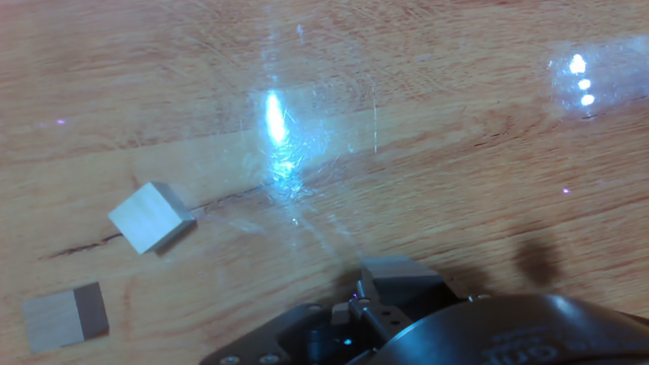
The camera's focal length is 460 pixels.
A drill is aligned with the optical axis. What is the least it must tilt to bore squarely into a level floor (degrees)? 2°
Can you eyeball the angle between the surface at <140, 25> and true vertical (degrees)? 90°
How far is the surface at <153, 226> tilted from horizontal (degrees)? 1°
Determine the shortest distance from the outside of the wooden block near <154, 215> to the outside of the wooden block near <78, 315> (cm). 4.0 cm
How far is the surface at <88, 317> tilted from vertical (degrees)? 0°
